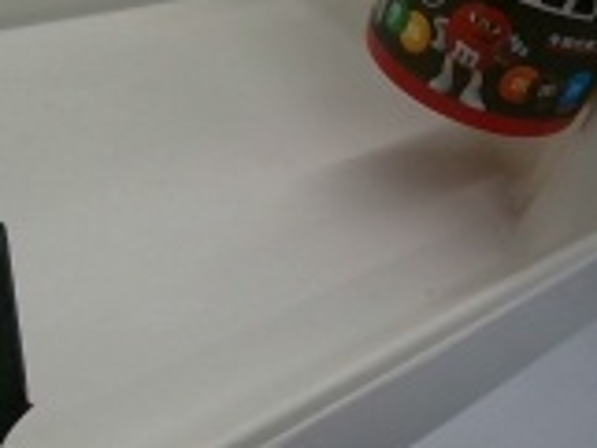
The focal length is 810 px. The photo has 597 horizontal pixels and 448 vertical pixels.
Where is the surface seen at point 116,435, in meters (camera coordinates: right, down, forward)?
(-0.039, 0.046, 0.173)

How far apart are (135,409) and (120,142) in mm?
97

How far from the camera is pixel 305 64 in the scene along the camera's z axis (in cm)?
29.6

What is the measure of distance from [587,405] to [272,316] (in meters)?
0.083

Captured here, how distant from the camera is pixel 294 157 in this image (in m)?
0.256

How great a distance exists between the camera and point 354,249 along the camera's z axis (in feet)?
0.749

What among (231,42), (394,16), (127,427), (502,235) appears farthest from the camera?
(231,42)

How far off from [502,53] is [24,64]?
16.0cm

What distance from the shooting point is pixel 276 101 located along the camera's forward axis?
27.6cm

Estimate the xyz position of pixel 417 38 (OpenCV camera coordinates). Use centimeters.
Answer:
(3.0, -4.6, 20.2)

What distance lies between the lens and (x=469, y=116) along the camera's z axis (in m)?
0.204

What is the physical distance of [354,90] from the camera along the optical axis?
28.9 cm

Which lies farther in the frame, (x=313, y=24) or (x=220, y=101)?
(x=313, y=24)

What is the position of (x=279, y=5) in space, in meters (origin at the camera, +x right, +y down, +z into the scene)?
(-0.007, -0.088, 0.327)

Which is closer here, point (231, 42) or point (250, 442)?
point (250, 442)

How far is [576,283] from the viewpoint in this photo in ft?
0.771

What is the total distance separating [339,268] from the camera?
0.222m

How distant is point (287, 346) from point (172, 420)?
36mm

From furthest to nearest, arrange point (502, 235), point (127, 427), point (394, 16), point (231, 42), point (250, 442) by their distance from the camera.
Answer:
point (231, 42) → point (502, 235) → point (394, 16) → point (127, 427) → point (250, 442)

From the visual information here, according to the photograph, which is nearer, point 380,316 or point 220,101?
point 380,316

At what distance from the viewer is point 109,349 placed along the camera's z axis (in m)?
0.189

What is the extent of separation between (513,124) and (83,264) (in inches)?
4.55
